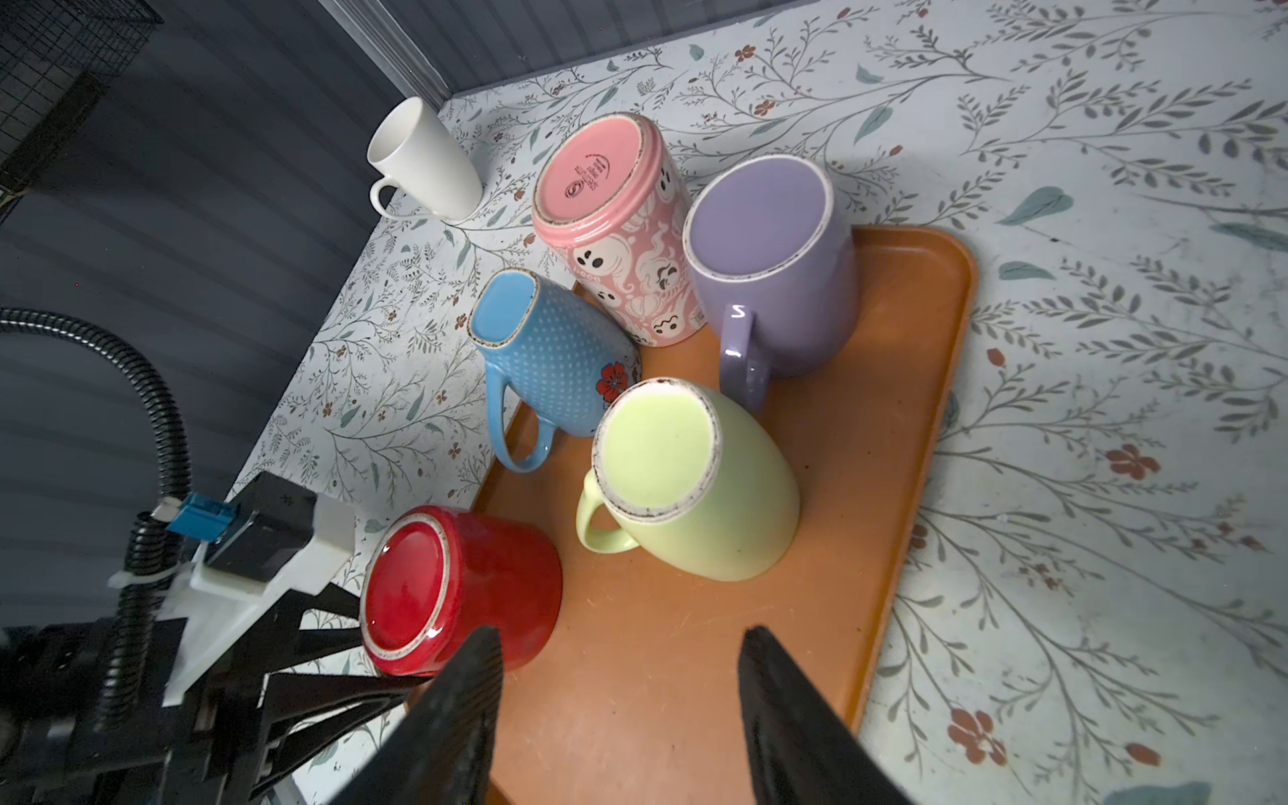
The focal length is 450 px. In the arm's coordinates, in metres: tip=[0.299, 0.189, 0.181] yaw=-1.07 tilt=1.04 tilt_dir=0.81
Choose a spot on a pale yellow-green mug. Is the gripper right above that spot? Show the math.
Pale yellow-green mug: pixel (691, 479)
Going straight down, the gripper lands at: (772, 651)
Gap right in the picture ≈ -0.001 m
Gap up in the picture ≈ 0.054 m
Picture right, in the arm's axes = (cos(yaw), sin(yaw)) = (cos(-1.07), sin(-1.07)) = (0.480, -0.877)
Picture up, in the arm's axes = (-sin(yaw), cos(yaw)) = (0.877, 0.480)
Move = gap right × picture right + gap up × picture up = -0.001 × (0.480, -0.877) + 0.054 × (0.877, 0.480) = (0.047, 0.027) m
Target = tip + move = (0.299, 0.189) + (0.047, 0.027) = (0.346, 0.216) m
Distance to move = √(0.047² + 0.027²) = 0.054 m
Lined up (within 0.02 m)? 0.054 ≥ 0.02, so no
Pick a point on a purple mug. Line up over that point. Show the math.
Purple mug: pixel (767, 230)
Going straight down, the gripper lands at: (772, 651)
Gap right in the picture ≈ 0.043 m
Gap up in the picture ≈ 0.167 m
Picture right, in the arm's axes = (cos(yaw), sin(yaw)) = (cos(-1.07), sin(-1.07)) = (0.480, -0.877)
Picture up, in the arm's axes = (-sin(yaw), cos(yaw)) = (0.877, 0.480)
Move = gap right × picture right + gap up × picture up = 0.043 × (0.480, -0.877) + 0.167 × (0.877, 0.480) = (0.167, 0.042) m
Target = tip + move = (0.299, 0.189) + (0.167, 0.042) = (0.466, 0.231) m
Distance to move = √(0.167² + 0.042²) = 0.172 m
Lined up to begin with (within 0.02 m)? 0.172 ≥ 0.02, so no
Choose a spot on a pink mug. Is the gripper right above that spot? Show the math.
Pink mug: pixel (610, 199)
Going straight down, the gripper lands at: (772, 651)
Gap right in the picture ≈ -0.024 m
Gap up in the picture ≈ 0.189 m
Picture right, in the arm's axes = (cos(yaw), sin(yaw)) = (cos(-1.07), sin(-1.07)) = (0.480, -0.877)
Picture up, in the arm's axes = (-sin(yaw), cos(yaw)) = (0.877, 0.480)
Move = gap right × picture right + gap up × picture up = -0.024 × (0.480, -0.877) + 0.189 × (0.877, 0.480) = (0.154, 0.112) m
Target = tip + move = (0.299, 0.189) + (0.154, 0.112) = (0.453, 0.301) m
Distance to move = √(0.154² + 0.112²) = 0.190 m
Lined up (within 0.02 m)? 0.190 ≥ 0.02, so no
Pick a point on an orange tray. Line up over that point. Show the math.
Orange tray: pixel (619, 725)
Going straight down, the gripper lands at: (772, 651)
Gap right in the picture ≈ -0.087 m
Gap up in the picture ≈ -0.032 m
Picture right, in the arm's axes = (cos(yaw), sin(yaw)) = (cos(-1.07), sin(-1.07)) = (0.480, -0.877)
Picture up, in the arm's axes = (-sin(yaw), cos(yaw)) = (0.877, 0.480)
Move = gap right × picture right + gap up × picture up = -0.087 × (0.480, -0.877) + (-0.032) × (0.877, 0.480) = (-0.070, 0.061) m
Target = tip + move = (0.299, 0.189) + (-0.070, 0.061) = (0.229, 0.250) m
Distance to move = √((-0.070)² + 0.061²) = 0.093 m
Lined up to begin with (within 0.02 m)? 0.093 ≥ 0.02, so no
